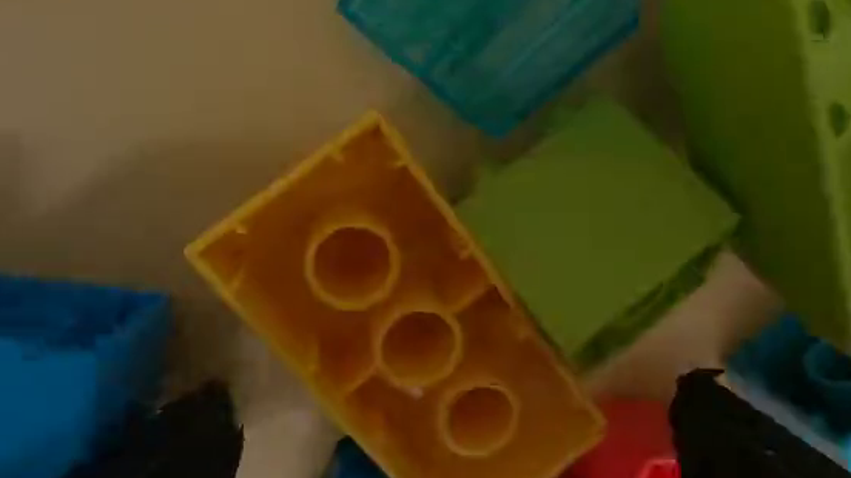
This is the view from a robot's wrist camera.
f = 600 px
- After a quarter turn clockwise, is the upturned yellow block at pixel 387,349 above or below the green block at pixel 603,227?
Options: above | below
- above
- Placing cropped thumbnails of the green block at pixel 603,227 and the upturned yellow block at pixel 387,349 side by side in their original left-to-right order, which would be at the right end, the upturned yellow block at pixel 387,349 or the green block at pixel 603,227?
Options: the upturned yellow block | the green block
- the green block
